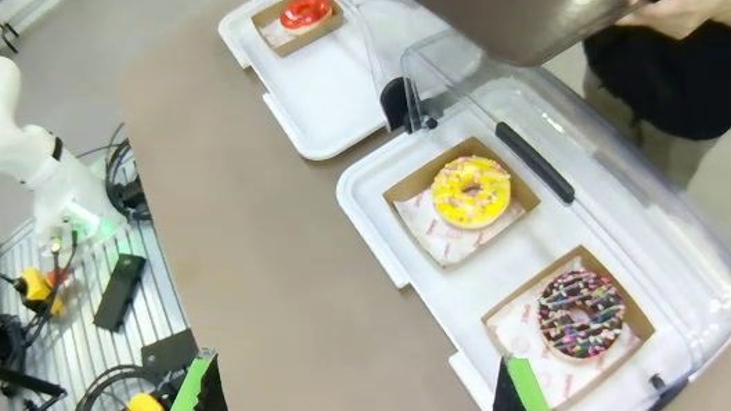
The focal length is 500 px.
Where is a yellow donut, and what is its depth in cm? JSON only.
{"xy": [472, 187], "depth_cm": 57.8}
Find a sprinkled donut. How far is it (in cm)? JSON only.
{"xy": [579, 305], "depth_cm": 46.7}
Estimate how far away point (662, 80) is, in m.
0.605
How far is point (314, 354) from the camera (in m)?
0.569
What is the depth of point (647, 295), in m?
0.473
